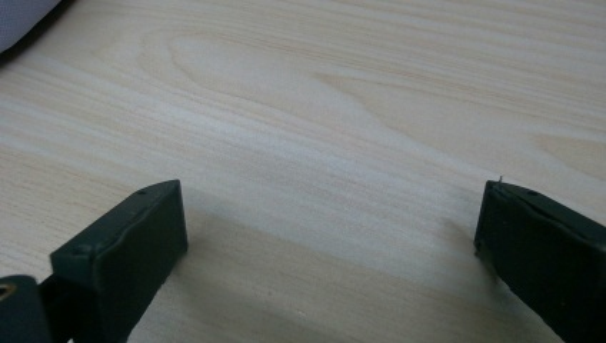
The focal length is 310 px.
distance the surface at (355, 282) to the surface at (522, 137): 8.5 centimetres
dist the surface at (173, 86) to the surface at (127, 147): 3.2 centimetres
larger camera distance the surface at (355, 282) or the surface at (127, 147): the surface at (127, 147)
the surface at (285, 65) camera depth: 13.5 centimetres
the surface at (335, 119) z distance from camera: 12.2 centimetres
